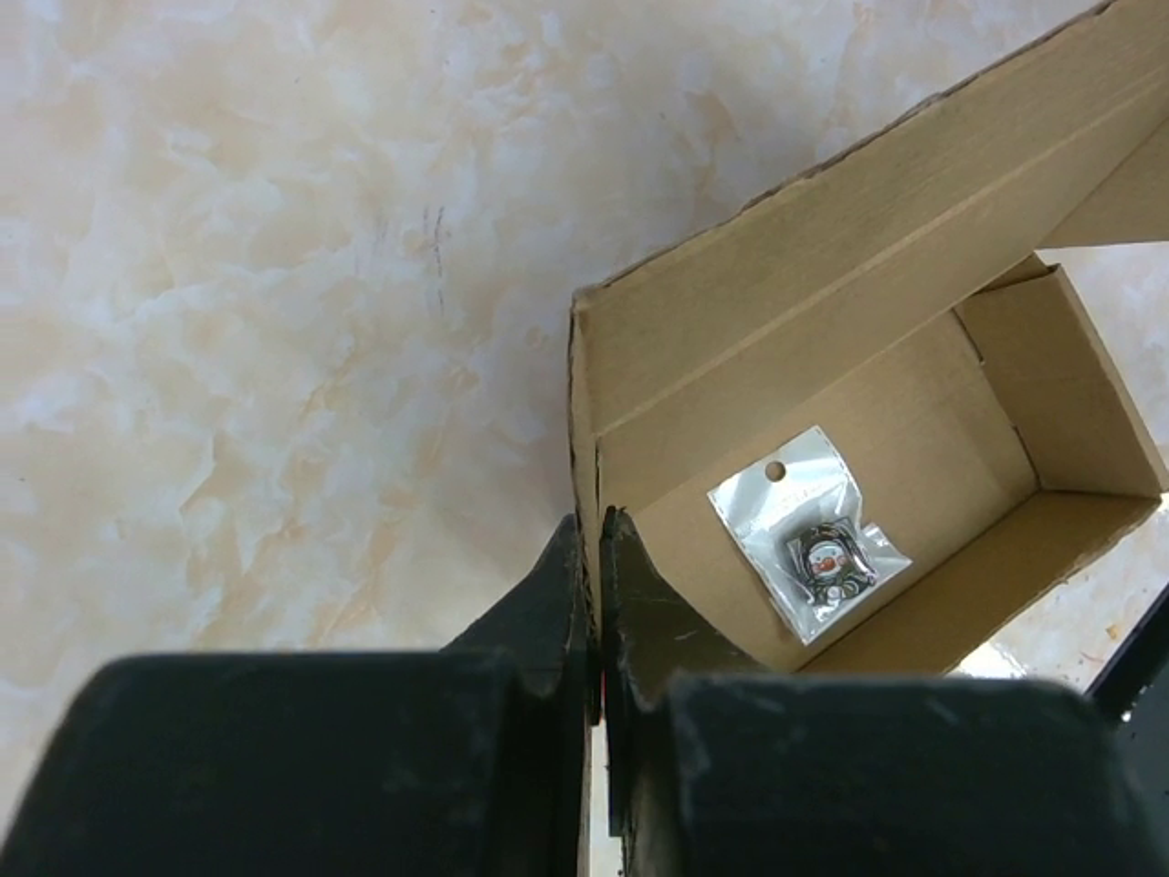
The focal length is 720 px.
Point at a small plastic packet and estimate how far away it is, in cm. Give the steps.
Position in the image: (789, 510)
Opposite edges: (761, 460), (856, 604)
Size in the image = √((856 - 761)² + (604 - 460)²) = 173 px
Physical size ≈ 6.4 cm
Distance = focal length × physical size / size in the image = 720 × 6.4 / 173 = 26.6 cm
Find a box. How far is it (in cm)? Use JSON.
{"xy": [1000, 384], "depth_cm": 27.8}
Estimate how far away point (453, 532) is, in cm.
24.5
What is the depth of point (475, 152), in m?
0.248
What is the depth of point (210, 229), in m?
0.231
